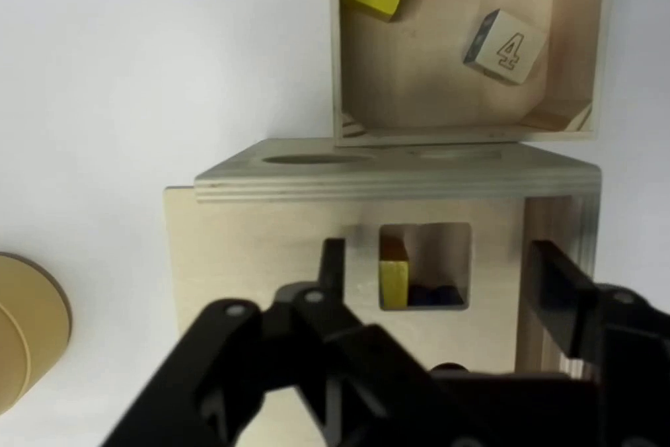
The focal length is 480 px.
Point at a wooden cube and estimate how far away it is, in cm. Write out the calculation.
Location: (507, 47)
Endpoints: (476, 33), (534, 63)
Span in pixels = √((534 - 476)² + (63 - 33)²) = 65 px
Real span ≈ 3.7 cm
Distance from the camera = focal length × real span / span in pixels = 480 × 3.7 / 65 = 27.3 cm
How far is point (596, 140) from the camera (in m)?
0.30
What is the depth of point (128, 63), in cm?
29.3
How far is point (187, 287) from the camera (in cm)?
18.4
